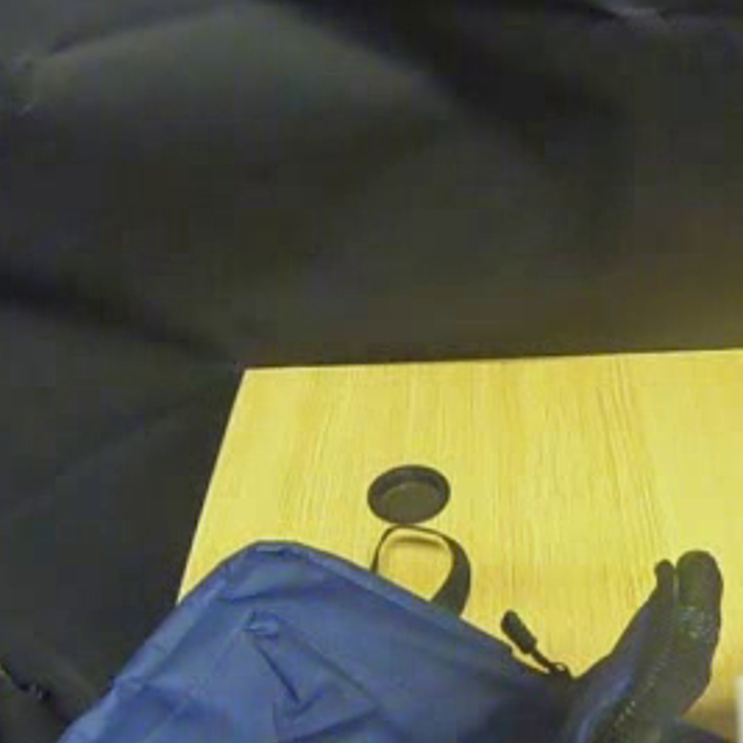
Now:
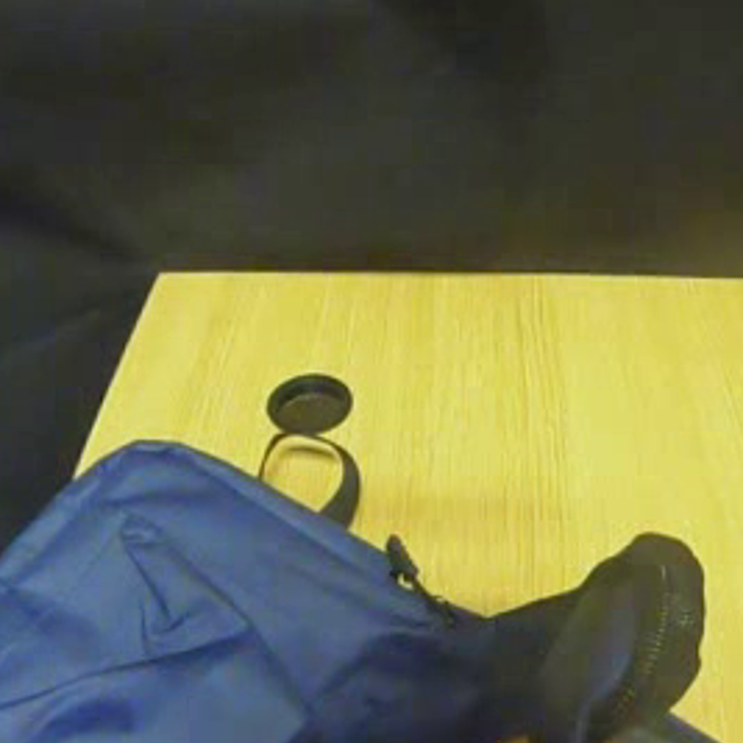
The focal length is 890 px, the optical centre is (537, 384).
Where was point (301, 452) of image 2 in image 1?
[409, 542]
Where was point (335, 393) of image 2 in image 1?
[431, 482]
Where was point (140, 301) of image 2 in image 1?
[231, 398]
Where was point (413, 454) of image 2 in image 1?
[514, 536]
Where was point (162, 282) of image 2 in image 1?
[251, 378]
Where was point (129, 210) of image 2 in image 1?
[216, 309]
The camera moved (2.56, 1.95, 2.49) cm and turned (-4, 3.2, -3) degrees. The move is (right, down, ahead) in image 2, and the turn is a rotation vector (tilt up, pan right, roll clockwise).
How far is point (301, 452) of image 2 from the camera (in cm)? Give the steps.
Same point in image 1: (409, 542)
Lens distortion: too large to triangulate
Estimated depth ≈ 54.5 cm
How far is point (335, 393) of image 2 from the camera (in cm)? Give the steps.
Same point in image 1: (431, 482)
Lens distortion: too large to triangulate
Estimated depth ≈ 57.7 cm
